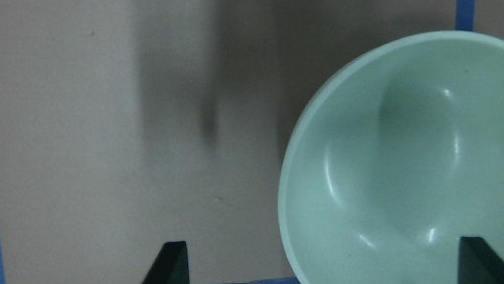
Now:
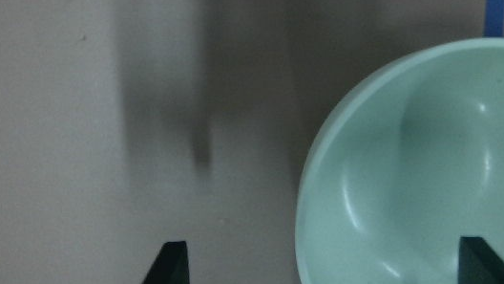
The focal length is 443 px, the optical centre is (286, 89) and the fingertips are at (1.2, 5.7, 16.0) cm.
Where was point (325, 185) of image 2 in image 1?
[308, 165]
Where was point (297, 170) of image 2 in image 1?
[284, 153]
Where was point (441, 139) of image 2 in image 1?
[415, 122]
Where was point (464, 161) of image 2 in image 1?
[436, 143]
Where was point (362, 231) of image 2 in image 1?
[343, 208]
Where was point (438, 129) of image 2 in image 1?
[413, 113]
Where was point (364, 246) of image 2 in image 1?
[345, 221]
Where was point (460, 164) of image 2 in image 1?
[433, 147]
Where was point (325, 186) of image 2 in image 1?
[309, 166]
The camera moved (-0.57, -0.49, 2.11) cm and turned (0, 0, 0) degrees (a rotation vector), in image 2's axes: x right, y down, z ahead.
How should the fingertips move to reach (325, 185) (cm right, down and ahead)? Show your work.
In image 1: (308, 165)
Lens distortion: small
Corrected for the turn = (308, 165) rotated by (0, 0, 0) degrees = (308, 165)
Disparity in y = 165 − 185 = -20 px
Pixels from centre = 165 − 89 = 76 px
Depth = (focal length × move down − pixels from centre × move ahead) ÷ disparity = (443 × (-0.49) − 76 × 2.11) ÷ (-20) = (-217.07 − 160.36) ÷ (-20) = -377.43 ÷ (-20) = 18.9 cm
Right of the camera = (x − centre x) × depth ÷ focal length = (325 − 286) × 18.9 ÷ 443 = 1.7 cm
Down from the camera = (y − centre y) × depth ÷ focal length = (185 − 89) × 18.9 ÷ 443 = 4.1 cm
From the fingertips = (right, down, depth) − fingertips = (1.7, 4.1, 18.9) − (1.2, 5.7, 16.0) = (0.5, -1.6, 2.9) cm
Between the fingers? no
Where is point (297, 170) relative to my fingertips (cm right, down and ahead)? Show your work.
In image 1: (284, 153)
Lens distortion: small
Corrected for the turn = (284, 153) rotated by (0, 0, 0) degrees = (284, 153)
Disparity in y = 153 − 170 = -17 px
Pixels from centre = 153 − 89 = 64 px
Depth = (focal length × move down − pixels from centre × move ahead) ÷ disparity = (443 × (-0.49) − 64 × 2.11) ÷ (-17) = (-217.07 − 135.04) ÷ (-17) = -352.11 ÷ (-17) = 20.7 cm
Right of the camera = (x − centre x) × depth ÷ focal length = (297 − 286) × 20.7 ÷ 443 = 0.5 cm
Down from the camera = (y − centre y) × depth ÷ focal length = (170 − 89) × 20.7 ÷ 443 = 3.8 cm
From the fingertips = (right, down, depth) − fingertips = (0.5, 3.8, 20.7) − (1.2, 5.7, 16.0) = (-0.7, -1.9, 4.7) cm
Between the fingers? no
